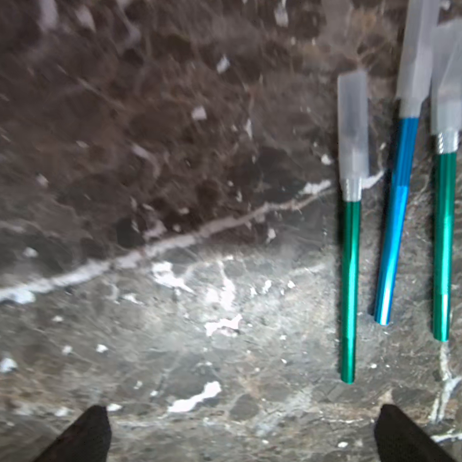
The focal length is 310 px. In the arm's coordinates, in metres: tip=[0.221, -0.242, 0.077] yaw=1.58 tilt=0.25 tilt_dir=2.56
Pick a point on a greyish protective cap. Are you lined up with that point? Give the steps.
Greyish protective cap: pixel (353, 123)
Where the gripper would land: (222, 318)
Error right in the picture ≈ 0.056 m
Error up in the picture ≈ 0.086 m
Picture right, in the arm's axes = (cos(yaw), sin(yaw)) = (cos(1.58), sin(1.58)) = (-0.009, 1.000)
Picture up, in the arm's axes = (-sin(yaw), cos(yaw)) = (-1.000, -0.009)
Move = error right * picture right + error up * picture up = 0.056 * (-0.009, 1.000) + 0.086 * (-1.000, -0.009) = (-0.087, 0.055) m
Target = tip + move = (0.221, -0.242) + (-0.087, 0.055) = (0.134, -0.187) m
Length of the move = sqrt((-0.087)^2 + 0.055^2) = 0.103 m
Lined up (within 0.02 m)? 0.103 >= 0.02, so no
